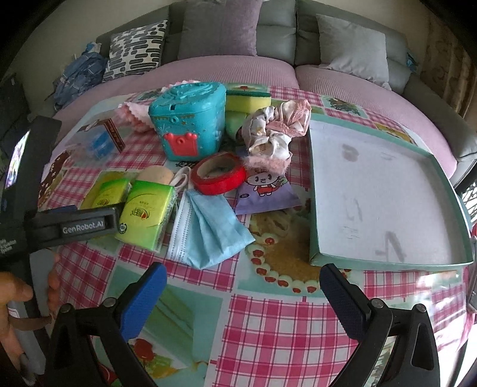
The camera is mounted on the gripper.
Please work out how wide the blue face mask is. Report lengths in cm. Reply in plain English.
In reality, the blue face mask is 6.9 centimetres wide.
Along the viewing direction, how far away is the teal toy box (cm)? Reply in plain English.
The estimated depth of the teal toy box from the camera is 16.6 centimetres.
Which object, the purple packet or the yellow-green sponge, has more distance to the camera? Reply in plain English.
Between the purple packet and the yellow-green sponge, the one lying at greater depth is the yellow-green sponge.
